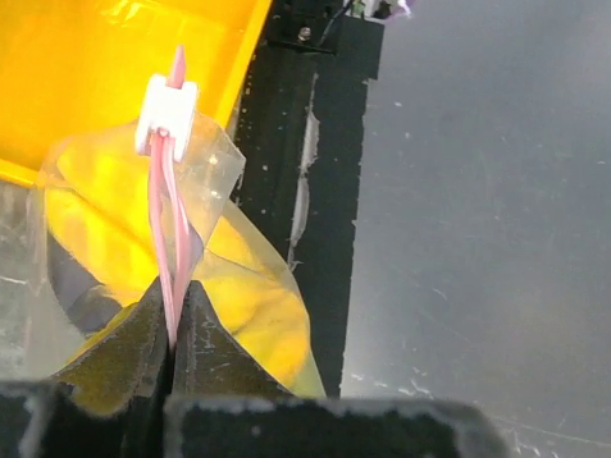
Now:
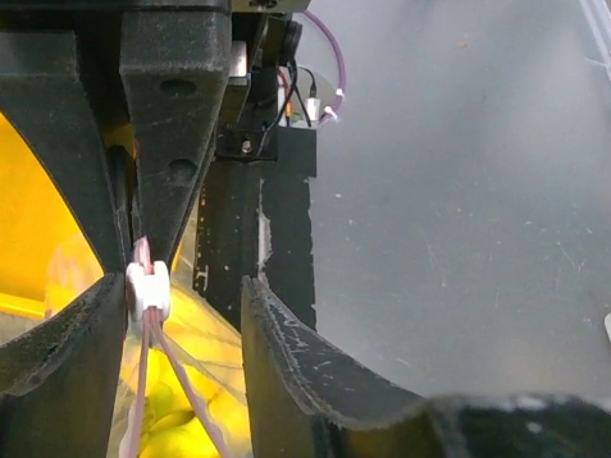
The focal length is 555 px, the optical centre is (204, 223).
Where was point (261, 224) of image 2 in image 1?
[309, 125]
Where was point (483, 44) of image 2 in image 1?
out of view
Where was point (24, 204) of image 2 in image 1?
[49, 67]
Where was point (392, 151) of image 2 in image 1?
[465, 61]
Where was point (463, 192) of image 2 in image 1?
[535, 119]
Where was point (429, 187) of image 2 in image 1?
[499, 108]
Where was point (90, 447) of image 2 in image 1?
on the gripper
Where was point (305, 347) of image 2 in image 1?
on the gripper
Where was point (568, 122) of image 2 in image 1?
out of view
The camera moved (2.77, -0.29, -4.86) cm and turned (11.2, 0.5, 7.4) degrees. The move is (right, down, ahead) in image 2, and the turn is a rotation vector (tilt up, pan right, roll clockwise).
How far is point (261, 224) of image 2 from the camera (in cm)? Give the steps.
Same point in image 1: (309, 125)
Lens distortion: small
With the camera's turn undone = (309, 125) rotated by (-11.2, -0.5, -7.4) degrees = (296, 222)
Parallax in x = 296 - 261 = 35 px
Pixels from centre = 296 - 204 = 92 px
Depth = (focal length · move right - pixels from centre · move ahead) / parallax = (555 · 2.77 - 92 · (-4.86)) / 35 = (1537.35 - (-447.12)) / 35 = 1984.47 / 35 = 56.7 cm
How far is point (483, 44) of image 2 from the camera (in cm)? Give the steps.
Same point in image 1: out of view, so can't triangulate
Estimated depth ≈ 71.6 cm
